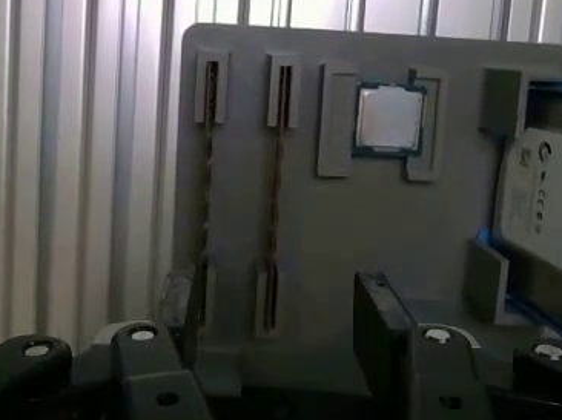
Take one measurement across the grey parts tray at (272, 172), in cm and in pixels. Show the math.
Physical span ≈ 16.9 cm
Edges: (177, 206), (488, 222)
Span in the image = sqrt((488 - 177)^2 + (222 - 206)^2) = 311 px
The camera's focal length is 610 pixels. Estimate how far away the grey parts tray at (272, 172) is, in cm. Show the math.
Depth = focal length * physical span / span in the image = 610 * 16.9 / 311 = 33.1 cm
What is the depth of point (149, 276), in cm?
33.3
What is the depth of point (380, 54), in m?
0.316
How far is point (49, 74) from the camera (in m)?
0.320
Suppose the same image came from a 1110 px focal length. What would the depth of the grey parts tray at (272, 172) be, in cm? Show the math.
Depth = focal length * physical span / span in the image = 1110 * 16.9 / 311 = 60.3 cm
